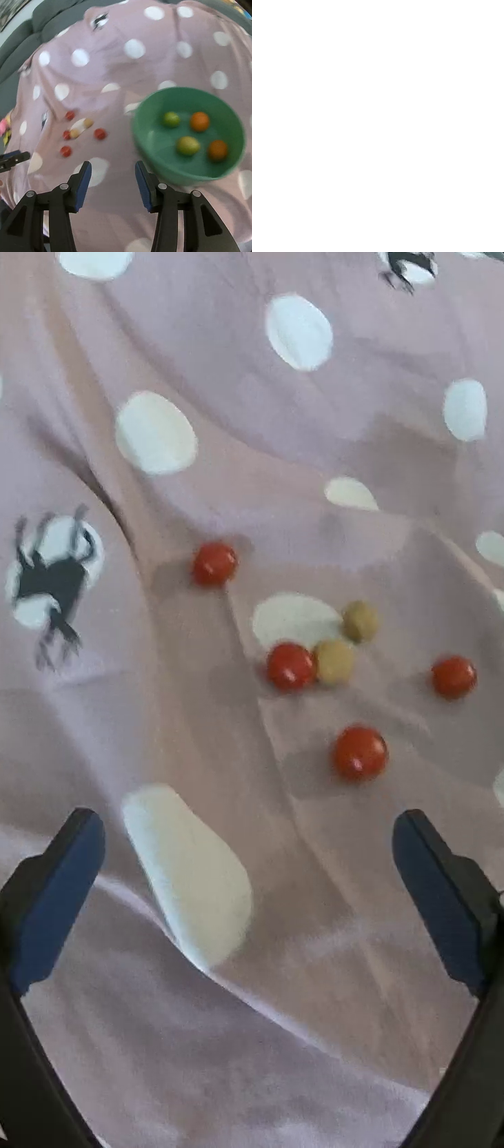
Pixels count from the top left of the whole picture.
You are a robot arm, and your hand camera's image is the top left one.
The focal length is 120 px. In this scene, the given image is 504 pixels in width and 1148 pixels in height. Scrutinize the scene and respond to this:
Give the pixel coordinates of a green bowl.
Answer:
(156, 155)

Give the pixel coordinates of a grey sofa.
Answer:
[18, 44]

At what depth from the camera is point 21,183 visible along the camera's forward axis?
0.732 ft

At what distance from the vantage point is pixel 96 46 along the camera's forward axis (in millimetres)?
345

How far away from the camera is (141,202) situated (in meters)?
0.152

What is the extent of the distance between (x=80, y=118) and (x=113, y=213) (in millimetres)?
311

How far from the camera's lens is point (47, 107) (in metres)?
0.379

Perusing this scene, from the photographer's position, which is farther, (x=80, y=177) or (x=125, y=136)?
(x=125, y=136)

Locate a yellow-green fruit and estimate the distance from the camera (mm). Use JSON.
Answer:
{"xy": [188, 145], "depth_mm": 186}

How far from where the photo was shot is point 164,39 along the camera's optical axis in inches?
12.87

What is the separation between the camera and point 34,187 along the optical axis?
183 millimetres

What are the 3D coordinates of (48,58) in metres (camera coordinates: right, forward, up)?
(-0.319, 0.371, 0.298)

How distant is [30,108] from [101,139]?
43.6 cm

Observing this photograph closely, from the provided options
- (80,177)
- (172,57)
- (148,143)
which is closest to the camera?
(80,177)

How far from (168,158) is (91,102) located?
0.302 metres

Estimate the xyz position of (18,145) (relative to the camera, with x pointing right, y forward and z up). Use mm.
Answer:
(-476, 367, -79)

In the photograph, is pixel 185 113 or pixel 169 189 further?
pixel 185 113

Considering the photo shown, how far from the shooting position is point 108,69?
394 mm

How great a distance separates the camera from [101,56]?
0.366 metres

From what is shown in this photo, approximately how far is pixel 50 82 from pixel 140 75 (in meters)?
0.360
